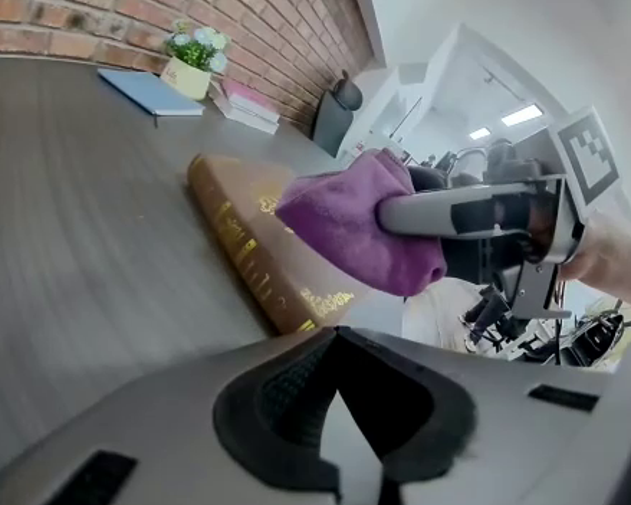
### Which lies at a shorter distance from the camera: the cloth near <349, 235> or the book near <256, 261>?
cloth

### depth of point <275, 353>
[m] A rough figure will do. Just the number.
0.09

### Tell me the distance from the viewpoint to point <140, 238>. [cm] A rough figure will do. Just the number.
16

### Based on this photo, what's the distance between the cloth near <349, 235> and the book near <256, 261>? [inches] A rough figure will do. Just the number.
3

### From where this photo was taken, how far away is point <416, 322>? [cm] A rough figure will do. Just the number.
196

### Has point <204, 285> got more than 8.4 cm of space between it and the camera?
yes

